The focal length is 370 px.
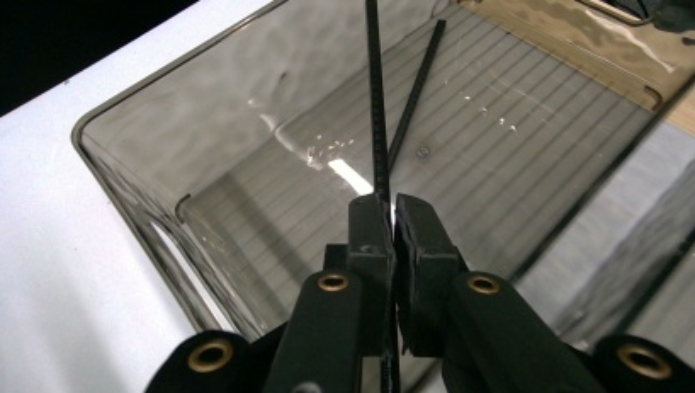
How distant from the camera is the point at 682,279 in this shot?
0.168 m

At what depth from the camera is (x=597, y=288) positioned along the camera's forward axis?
0.558ft

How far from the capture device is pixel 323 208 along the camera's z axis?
20.5cm

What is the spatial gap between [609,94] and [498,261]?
0.129 metres

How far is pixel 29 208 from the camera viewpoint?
22.9cm

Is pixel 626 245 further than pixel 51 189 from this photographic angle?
No

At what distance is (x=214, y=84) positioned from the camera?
18.1 cm

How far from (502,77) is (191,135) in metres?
0.188

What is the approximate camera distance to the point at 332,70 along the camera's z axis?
0.230 meters

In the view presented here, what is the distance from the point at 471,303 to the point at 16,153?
1.026 feet

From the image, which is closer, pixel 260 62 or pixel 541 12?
pixel 260 62

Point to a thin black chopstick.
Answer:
[378,101]

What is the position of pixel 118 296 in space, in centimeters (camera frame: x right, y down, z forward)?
(-12.3, 5.4, 19.7)

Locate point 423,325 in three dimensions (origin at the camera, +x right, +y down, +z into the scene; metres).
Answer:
(0.015, 0.026, 0.075)

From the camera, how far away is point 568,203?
0.191m

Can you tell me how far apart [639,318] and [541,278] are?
0.043 meters

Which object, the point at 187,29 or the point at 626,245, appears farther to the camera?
the point at 187,29

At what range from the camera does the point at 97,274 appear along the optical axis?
20.4 centimetres
